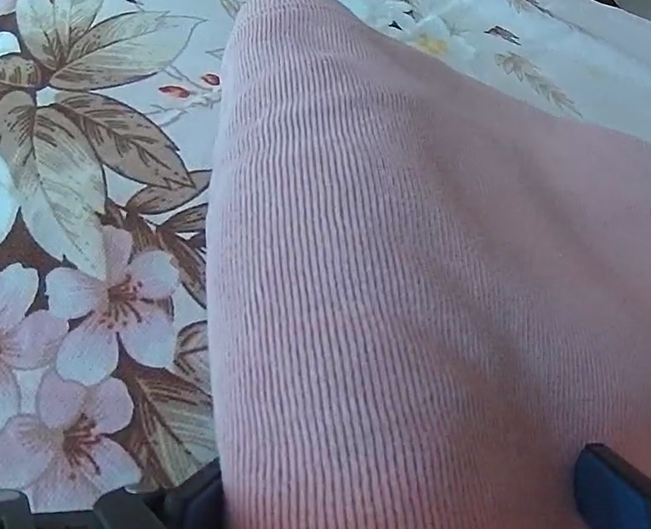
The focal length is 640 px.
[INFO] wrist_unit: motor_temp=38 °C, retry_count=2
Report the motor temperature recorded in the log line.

38 °C

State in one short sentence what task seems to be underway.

The gripper seems to be handling a piece of pink ribbed fabric, perhaps to fold or move it.

i need the depth for the spot at (x=448, y=468)
Answer in a sentence.

It's about 11.3 centimeters away.

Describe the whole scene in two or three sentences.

A pink ribbed piece of fabric, possibly a garment, lies across a surface covered in a floral print. The print shows pale pink blossoms and brown and cream leaves on a light background. Dark gripper parts show at the bottom left and bottom right edges.

Estimate how far from the lens the pink ribbed garment near (x=438, y=276) is. Answer in a sentence.

I'd say 14.0 centimeters.

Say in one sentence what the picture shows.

The picture shows a pink ribbed cloth item lying on a floral-patterned surface, with parts of a dark gripper at the lower edge.

